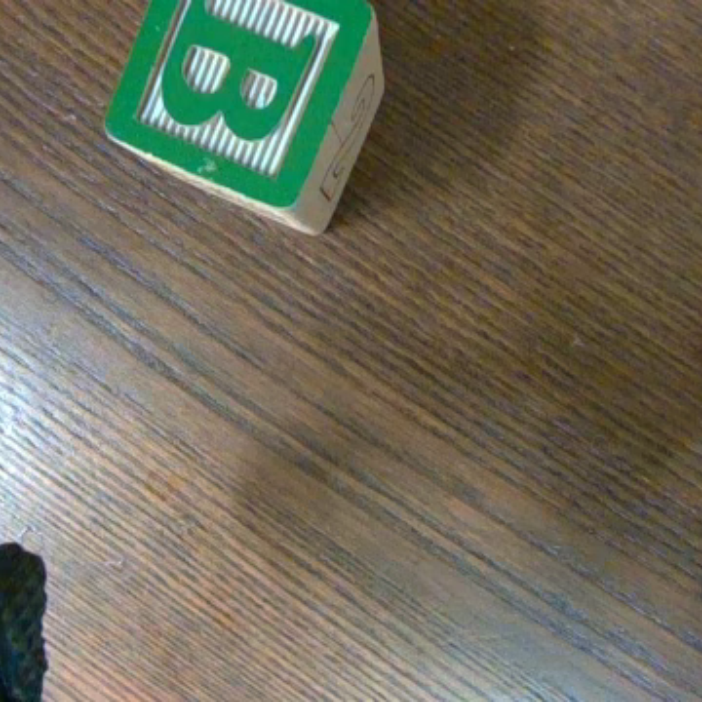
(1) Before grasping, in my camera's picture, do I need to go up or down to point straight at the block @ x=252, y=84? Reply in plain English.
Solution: Judging by the wrist camera, the tool tip reaches alignment with the block @ x=252, y=84 by moving up.
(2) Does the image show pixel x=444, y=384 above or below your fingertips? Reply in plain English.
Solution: Pixel x=444, y=384 appears above the fingertips in the image.
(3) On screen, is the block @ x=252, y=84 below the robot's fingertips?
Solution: No.
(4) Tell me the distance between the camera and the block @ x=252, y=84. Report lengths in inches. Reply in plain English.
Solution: Relative to the camera, the block @ x=252, y=84 sits at a depth of 3.6 inches.
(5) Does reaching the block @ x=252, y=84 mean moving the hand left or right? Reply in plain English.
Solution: To grasp the block @ x=252, y=84, the jaws have to slide left.
